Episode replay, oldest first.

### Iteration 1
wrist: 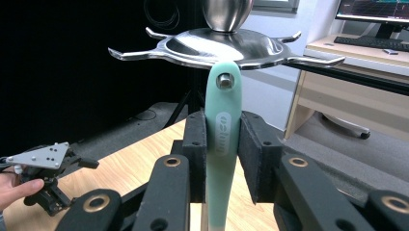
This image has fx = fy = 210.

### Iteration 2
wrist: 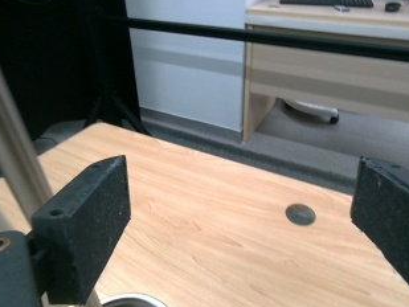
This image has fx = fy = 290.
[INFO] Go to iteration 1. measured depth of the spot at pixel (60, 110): 1.35 metres
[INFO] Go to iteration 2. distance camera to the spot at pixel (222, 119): 1.71 metres
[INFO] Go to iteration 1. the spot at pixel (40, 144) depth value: 1.34 metres
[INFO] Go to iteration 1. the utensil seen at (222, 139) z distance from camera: 0.10 metres
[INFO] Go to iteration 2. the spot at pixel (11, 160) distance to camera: 0.15 metres
